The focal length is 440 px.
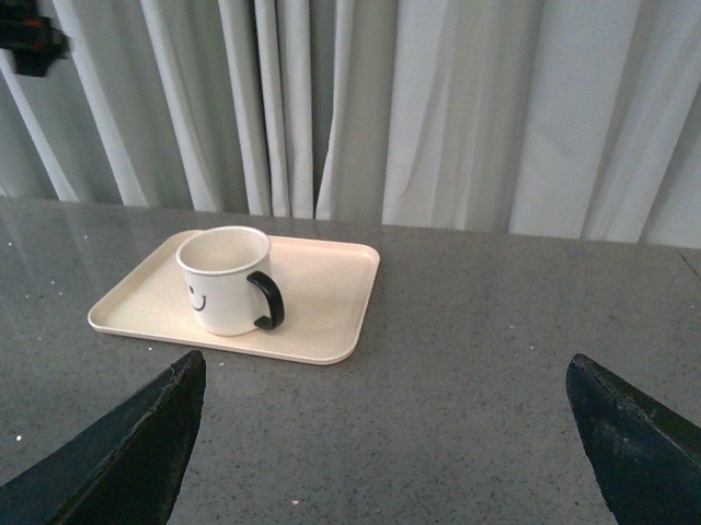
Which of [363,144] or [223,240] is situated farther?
[363,144]

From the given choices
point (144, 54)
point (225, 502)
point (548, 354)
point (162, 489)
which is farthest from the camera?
point (144, 54)

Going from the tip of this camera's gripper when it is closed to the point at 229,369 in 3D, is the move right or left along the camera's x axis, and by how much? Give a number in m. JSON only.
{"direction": "left", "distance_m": 0.127}

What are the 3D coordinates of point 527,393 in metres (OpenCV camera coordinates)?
(0.161, 0.115, 0.396)

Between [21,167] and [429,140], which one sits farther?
[21,167]

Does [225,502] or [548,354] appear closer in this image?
[225,502]

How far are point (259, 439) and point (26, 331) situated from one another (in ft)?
1.036

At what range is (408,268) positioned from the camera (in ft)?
1.911

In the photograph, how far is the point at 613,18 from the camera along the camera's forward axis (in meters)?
0.458

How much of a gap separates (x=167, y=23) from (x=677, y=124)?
2.122 ft

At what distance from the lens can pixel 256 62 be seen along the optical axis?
594mm

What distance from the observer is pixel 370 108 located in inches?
23.34

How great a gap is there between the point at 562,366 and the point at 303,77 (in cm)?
46.8

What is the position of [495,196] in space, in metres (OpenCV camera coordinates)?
(0.214, -0.106, 0.643)

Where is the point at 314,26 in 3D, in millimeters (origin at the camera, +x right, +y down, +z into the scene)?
(-46, -308, 553)

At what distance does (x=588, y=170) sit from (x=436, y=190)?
0.645ft

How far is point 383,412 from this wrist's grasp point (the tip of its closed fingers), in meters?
0.300

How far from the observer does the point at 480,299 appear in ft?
1.713

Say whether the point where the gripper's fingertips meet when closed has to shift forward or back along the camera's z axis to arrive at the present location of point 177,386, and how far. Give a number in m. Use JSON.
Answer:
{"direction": "back", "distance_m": 0.017}

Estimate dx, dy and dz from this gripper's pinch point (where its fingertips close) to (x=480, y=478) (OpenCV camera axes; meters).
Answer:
(0.090, 0.137, 0.227)

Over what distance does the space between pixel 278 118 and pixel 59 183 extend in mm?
452

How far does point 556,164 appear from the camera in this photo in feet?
1.869

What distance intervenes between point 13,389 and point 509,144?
63.7 cm

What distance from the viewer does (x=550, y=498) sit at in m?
0.314

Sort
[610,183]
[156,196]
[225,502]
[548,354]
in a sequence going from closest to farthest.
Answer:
[225,502]
[548,354]
[610,183]
[156,196]

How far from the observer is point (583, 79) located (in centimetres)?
50.1

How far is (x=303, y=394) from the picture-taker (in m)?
0.400
